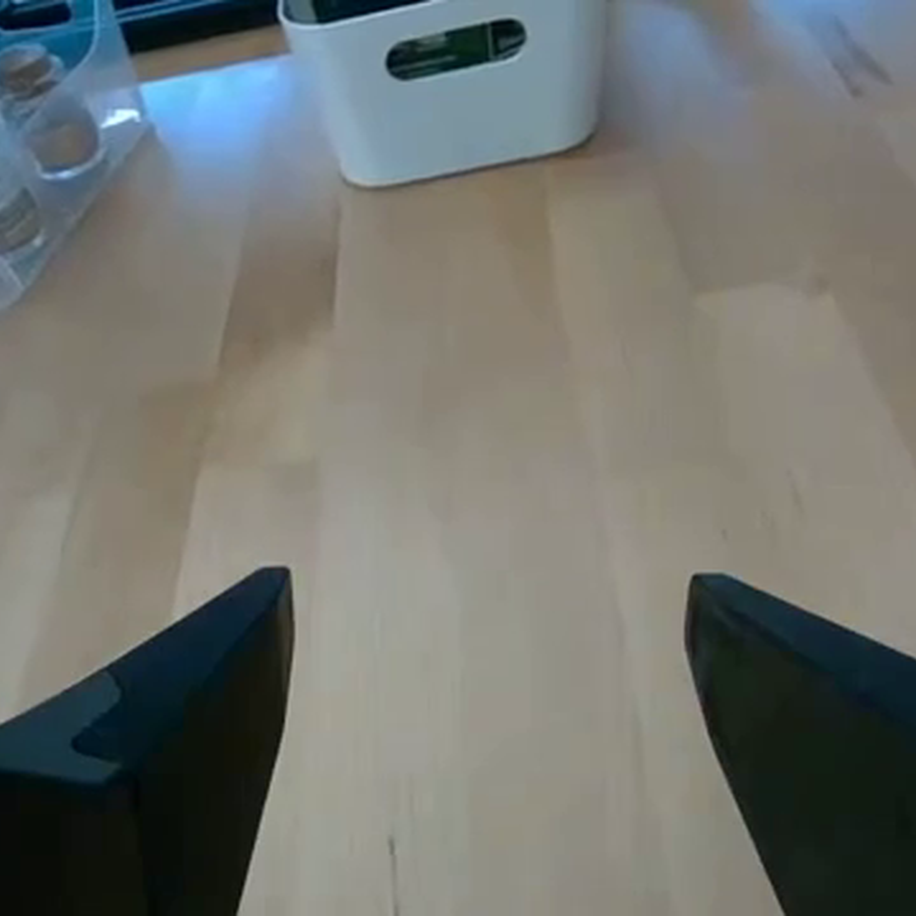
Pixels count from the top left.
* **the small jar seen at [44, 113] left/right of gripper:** Left
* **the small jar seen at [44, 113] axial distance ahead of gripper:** 33.6 centimeters
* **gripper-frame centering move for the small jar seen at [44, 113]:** 18.2 centimeters to the left, 8.1 centimeters up
